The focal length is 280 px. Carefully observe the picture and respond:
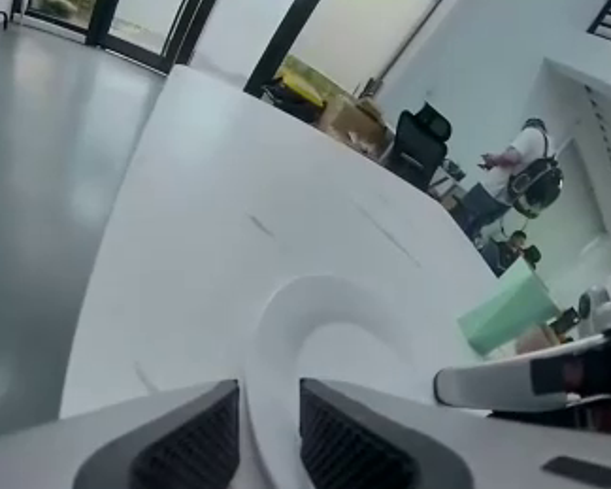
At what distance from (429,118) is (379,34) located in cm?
111.8

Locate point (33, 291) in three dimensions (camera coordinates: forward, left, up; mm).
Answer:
(624, 811, -146)

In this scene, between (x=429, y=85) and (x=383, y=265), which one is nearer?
(x=383, y=265)

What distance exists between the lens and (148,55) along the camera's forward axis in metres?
2.06

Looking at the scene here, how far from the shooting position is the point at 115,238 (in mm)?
121

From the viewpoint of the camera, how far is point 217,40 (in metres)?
2.12

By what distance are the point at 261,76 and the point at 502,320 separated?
2.75m

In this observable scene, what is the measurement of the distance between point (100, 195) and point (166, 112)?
3.609ft

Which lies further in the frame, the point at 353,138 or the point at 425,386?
the point at 353,138

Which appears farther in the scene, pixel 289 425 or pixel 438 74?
pixel 438 74

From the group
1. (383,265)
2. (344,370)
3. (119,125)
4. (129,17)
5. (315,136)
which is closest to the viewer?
(344,370)

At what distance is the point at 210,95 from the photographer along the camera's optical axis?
325mm

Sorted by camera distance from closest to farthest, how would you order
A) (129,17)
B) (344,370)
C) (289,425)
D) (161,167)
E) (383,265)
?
1. (289,425)
2. (344,370)
3. (161,167)
4. (383,265)
5. (129,17)

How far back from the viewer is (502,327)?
25.3 centimetres

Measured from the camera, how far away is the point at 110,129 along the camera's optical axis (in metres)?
1.33

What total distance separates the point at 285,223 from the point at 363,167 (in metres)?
0.32

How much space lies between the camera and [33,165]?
2.874 ft

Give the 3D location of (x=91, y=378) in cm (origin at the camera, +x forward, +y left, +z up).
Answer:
(7.9, 7.4, -4.8)

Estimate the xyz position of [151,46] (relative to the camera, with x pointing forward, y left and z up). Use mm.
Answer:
(2024, 1339, 1808)

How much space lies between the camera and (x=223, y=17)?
2.00 metres

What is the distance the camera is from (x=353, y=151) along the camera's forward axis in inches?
21.12

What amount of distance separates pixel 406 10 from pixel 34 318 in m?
3.30

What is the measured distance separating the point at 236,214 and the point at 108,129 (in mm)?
1672
